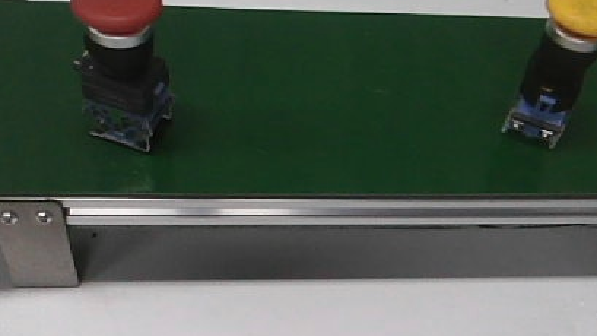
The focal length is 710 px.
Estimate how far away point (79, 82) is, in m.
0.38
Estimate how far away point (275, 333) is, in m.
0.38
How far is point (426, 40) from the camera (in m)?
0.43
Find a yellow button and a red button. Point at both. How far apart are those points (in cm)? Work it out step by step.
Yellow button: pixel (588, 10), depth: about 33.4 cm
Red button: pixel (118, 3), depth: about 30.4 cm
Gap in the image plane: about 21.0 cm
Depth gap = 33.4 - 30.4 = 3.0 cm
Total distance = sqrt(gap in the image plane^2 + depth gap^2) = sqrt(21.0^2 + 3.0^2) = 21.2 cm
